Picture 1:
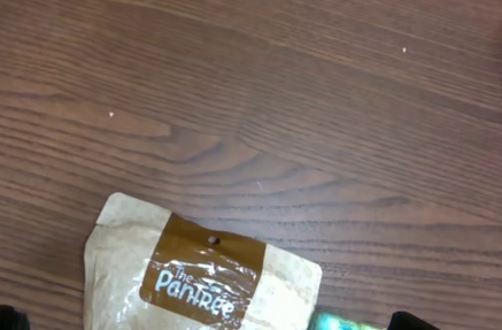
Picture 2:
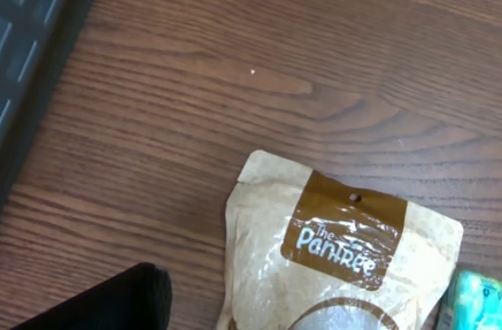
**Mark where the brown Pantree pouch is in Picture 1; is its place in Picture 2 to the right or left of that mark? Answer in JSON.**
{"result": "right"}

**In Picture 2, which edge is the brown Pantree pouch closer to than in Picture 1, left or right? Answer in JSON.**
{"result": "right"}

